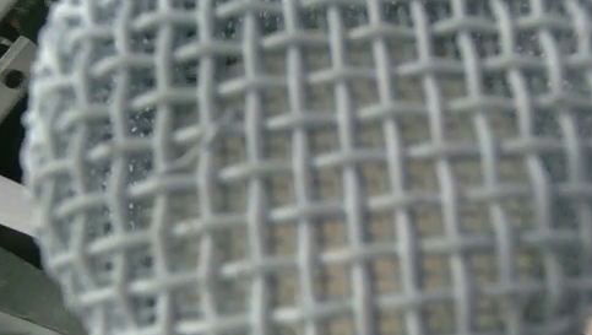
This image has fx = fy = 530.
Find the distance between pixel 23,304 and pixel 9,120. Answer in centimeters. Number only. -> 5.6
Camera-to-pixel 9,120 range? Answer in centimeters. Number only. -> 17.6
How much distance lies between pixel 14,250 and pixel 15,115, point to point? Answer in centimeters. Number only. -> 4.1
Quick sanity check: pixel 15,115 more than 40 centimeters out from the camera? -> no
